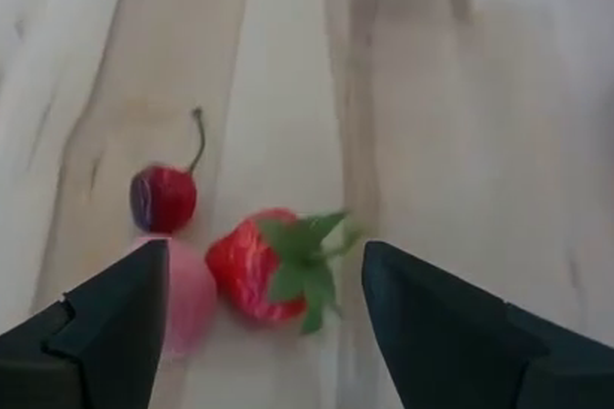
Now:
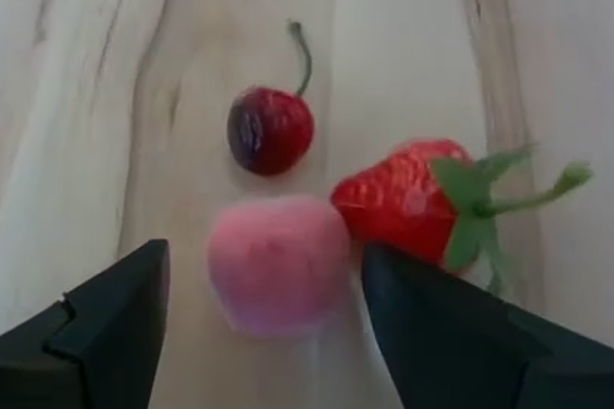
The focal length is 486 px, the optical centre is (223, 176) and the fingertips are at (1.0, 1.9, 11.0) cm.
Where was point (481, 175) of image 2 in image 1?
[309, 232]
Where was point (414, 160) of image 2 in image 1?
[252, 227]
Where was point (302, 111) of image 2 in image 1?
[188, 184]
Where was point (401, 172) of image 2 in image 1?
[244, 236]
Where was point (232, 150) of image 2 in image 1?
[133, 213]
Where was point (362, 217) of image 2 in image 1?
[222, 271]
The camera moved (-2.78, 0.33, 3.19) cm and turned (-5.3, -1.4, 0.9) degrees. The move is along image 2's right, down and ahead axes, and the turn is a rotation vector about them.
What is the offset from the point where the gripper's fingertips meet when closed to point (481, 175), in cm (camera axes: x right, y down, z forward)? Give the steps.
Match in image 1: (309, 232)
Lens distortion: small
Corrected for the turn = (309, 232) rotated by (5.3, 1.4, -0.9) degrees = (321, 186)
Parallax in x = 321 − 481 = -160 px
Pixels from centre = 321 − 223 = 98 px
Depth = (focal length × move right − pixels from centre × move ahead) / parallax = (486 × (-2.78) − 98 × 3.19) / (-160) = (-1351.08 − 312.62) / (-160) = -1663.7 / (-160) = 10.4 cm
Right of the camera = (x − centre x) × depth / focal length = (481 − 223) × 10.4 / 486 = 5.5 cm
Down from the camera = (y − centre y) × depth / focal length = (175 − 176) × 10.4 / 486 = 0.0 cm
From the fingertips = (right, down, depth) − fingertips = (5.5, 0.0, 10.4) − (1.0, 1.9, 11.0) = (4.5, -1.9, -0.6) cm
Between the fingers? no
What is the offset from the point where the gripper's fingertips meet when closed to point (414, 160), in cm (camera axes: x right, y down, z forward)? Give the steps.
Match in image 1: (252, 227)
Lens distortion: small
Corrected for the turn = (252, 227) rotated by (5.3, 1.4, -0.9) degrees = (264, 181)
Parallax in x = 264 − 414 = -150 px
Pixels from centre = 264 − 223 = 41 px
Depth = (focal length × move right − pixels from centre × move ahead) / parallax = (486 × (-2.78) − 41 × 3.19) / (-150) = (-1351.08 − 130.79) / (-150) = -1481.87 / (-150) = 9.9 cm
Right of the camera = (x − centre x) × depth / focal length = (414 − 223) × 9.9 / 486 = 3.9 cm
Down from the camera = (y − centre y) × depth / focal length = (160 − 176) × 9.9 / 486 = -0.3 cm
From the fingertips = (right, down, depth) − fingertips = (3.9, -0.3, 9.9) − (1.0, 1.9, 11.0) = (2.9, -2.2, -1.1) cm
Between the fingers? no
